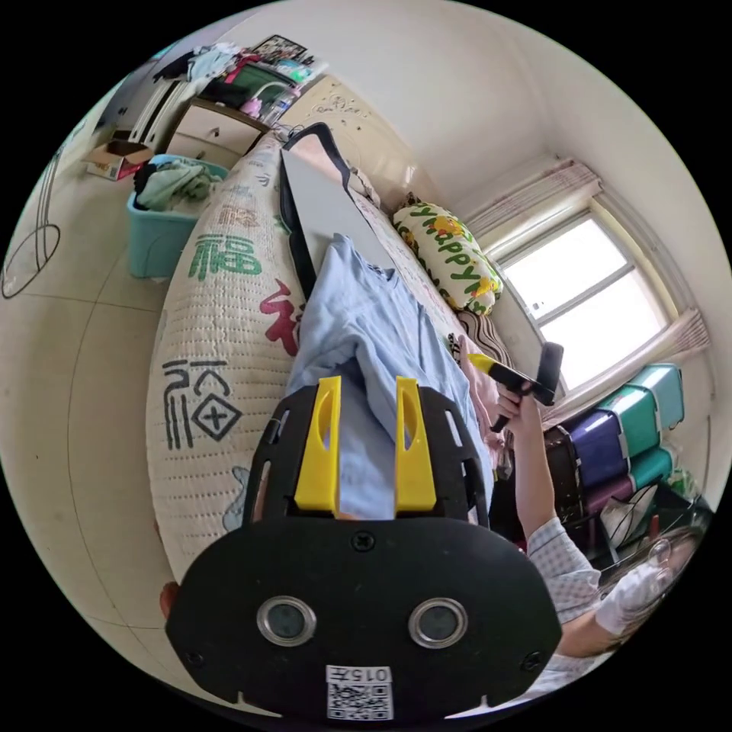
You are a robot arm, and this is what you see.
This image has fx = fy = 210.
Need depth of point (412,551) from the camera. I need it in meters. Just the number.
0.04
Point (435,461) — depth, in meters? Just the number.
0.07
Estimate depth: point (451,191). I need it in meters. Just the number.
1.85
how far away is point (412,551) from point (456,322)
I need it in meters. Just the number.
1.57
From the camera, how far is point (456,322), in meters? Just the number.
1.43
